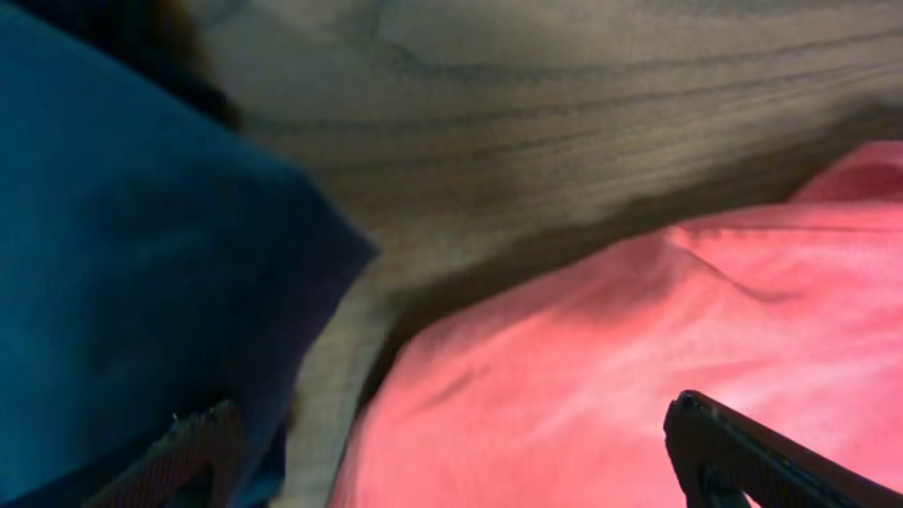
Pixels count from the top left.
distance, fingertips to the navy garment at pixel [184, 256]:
6.4 centimeters
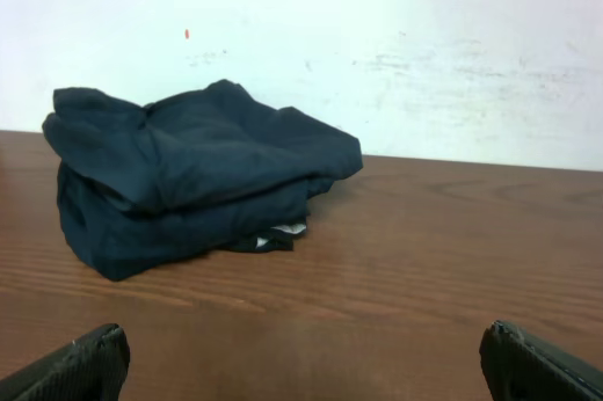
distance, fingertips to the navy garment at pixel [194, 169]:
22.7 centimeters
